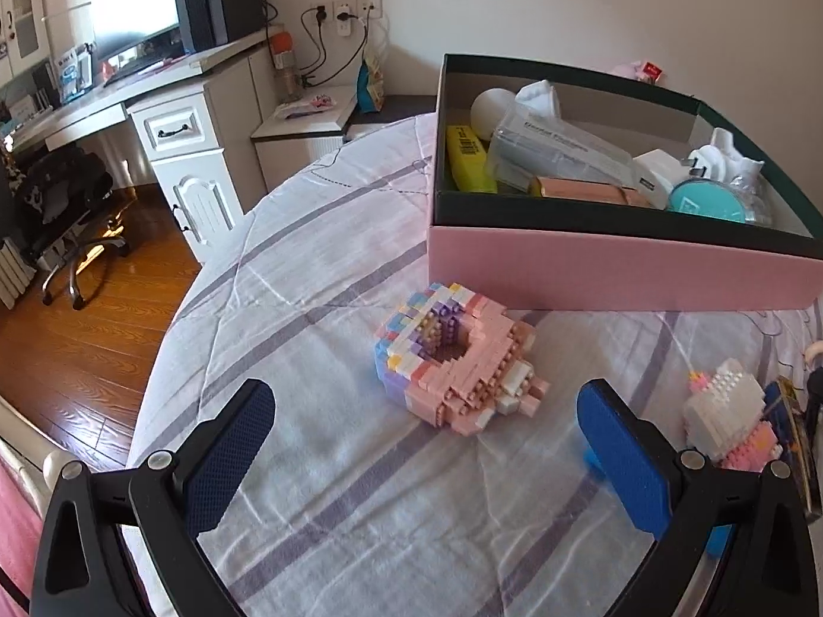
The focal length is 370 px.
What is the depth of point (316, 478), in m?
0.108
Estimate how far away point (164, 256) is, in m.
1.264
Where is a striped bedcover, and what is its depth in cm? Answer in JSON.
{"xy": [366, 524], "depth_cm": 9.8}
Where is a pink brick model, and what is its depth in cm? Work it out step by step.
Location: (446, 334)
Edges: (389, 320), (538, 406)
Apparent size = √((538 - 389)² + (406 - 320)²) = 172 px
Actual size ≈ 6.1 cm
Depth = focal length · actual size / apparent size = 370 · 6.1 / 172 = 13.1 cm
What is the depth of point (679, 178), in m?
0.204
